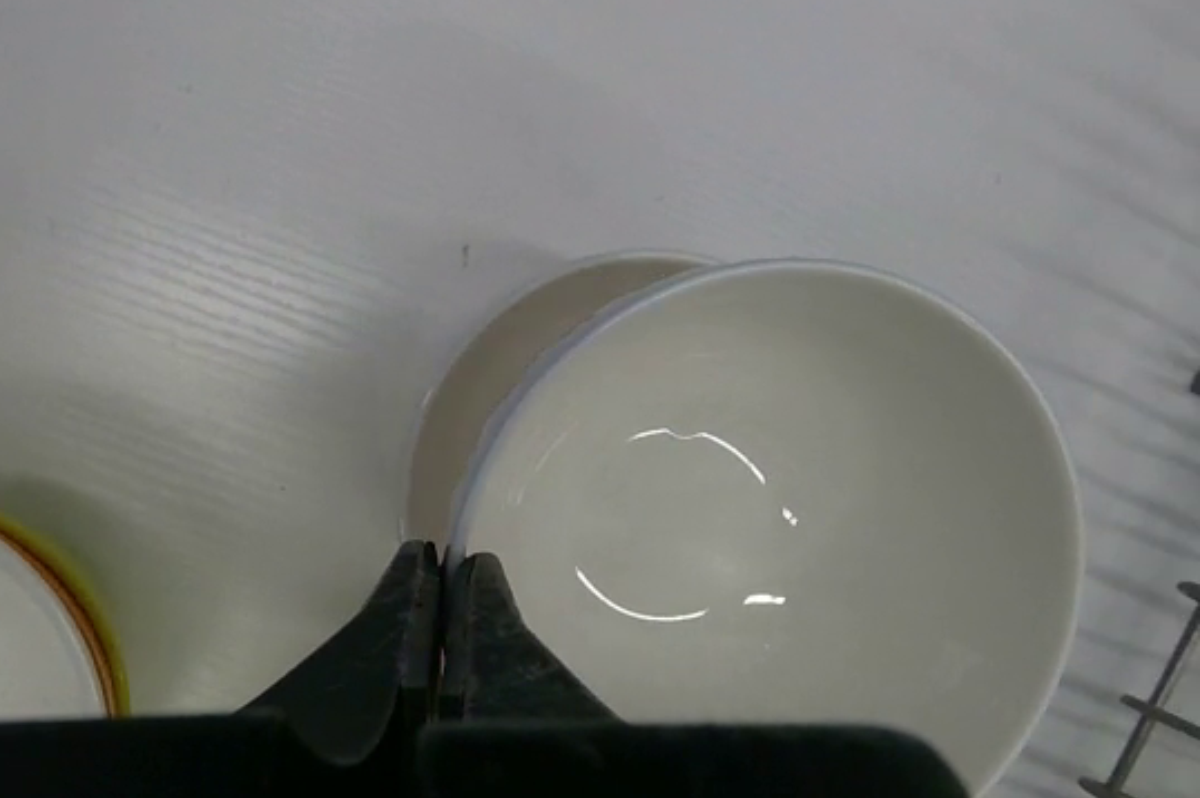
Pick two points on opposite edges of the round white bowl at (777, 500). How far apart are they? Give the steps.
Actual size ~ 11.0 cm
Edge pixels: (485, 437), (1079, 569)
Size in pixels = sqrt((1079 - 485)**2 + (569 - 437)**2) = 608 px
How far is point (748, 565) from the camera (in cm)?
19.8
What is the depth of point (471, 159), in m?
0.255
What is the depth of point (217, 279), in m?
0.248
